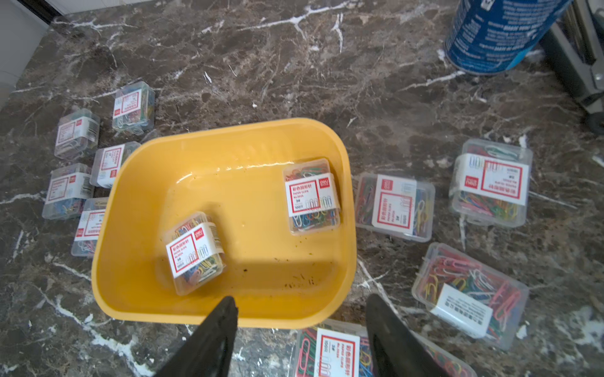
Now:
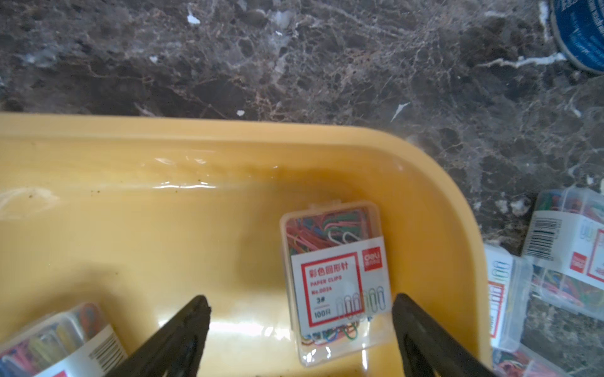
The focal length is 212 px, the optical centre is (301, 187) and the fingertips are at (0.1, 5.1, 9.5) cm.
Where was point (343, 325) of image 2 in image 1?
[309, 213]
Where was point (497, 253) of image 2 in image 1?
[404, 179]
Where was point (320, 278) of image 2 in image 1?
[297, 191]
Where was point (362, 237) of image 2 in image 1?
[319, 174]
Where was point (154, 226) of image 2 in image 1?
[235, 185]
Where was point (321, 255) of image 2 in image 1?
[298, 181]
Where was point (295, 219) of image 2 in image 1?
[289, 170]
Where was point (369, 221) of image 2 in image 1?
[324, 168]
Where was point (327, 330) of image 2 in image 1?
[302, 215]
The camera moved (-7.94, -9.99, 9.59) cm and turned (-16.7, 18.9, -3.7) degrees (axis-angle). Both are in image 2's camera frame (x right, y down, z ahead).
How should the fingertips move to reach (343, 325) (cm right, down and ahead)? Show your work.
Match in image 1: (309, 213)
Lens distortion: small
Without the rotation = (309, 213) rotated by (16.7, -18.9, 3.7) degrees = (237, 148)
Shift in y = 148 - 325 = -177 px
Pixels from centre = 148 - 187 = -39 px
Depth = (focal length * move down - pixels from centre * move ahead) / shift = (212 * (-9.99) - (-39) * 9.59) / (-177) = (-2117.88 - (-374.01)) / (-177) = -1743.87 / (-177) = 9.9 cm
Right of the camera: about 2.0 cm
Down from the camera: about 6.0 cm
Offset = (right, down, depth) - fingertips = (2.0, 6.0, 9.9) - (0.1, 5.1, 9.5) = (1.9, 0.9, 0.4) cm
Between the fingers? maybe
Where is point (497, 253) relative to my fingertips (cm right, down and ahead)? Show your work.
Match in image 1: (404, 179)
Lens distortion: small
Without the rotation = (404, 179) rotated by (16.7, -18.9, 3.7) degrees = (332, 122)
Shift in x = 332 - 497 = -165 px
Pixels from centre = 332 - 301 = 31 px
Depth = (focal length * move right - pixels from centre * move ahead) / shift = (212 * (-7.94) - 31 * 9.59) / (-165) = (-1683.28 - 297.29) / (-165) = -1980.57 / (-165) = 12.0 cm
Right of the camera: about 11.2 cm
Down from the camera: about 3.5 cm
Offset = (right, down, depth) - fingertips = (11.2, 3.5, 12.0) - (0.1, 5.1, 9.5) = (11.1, -1.6, 2.5) cm
Between the fingers? no
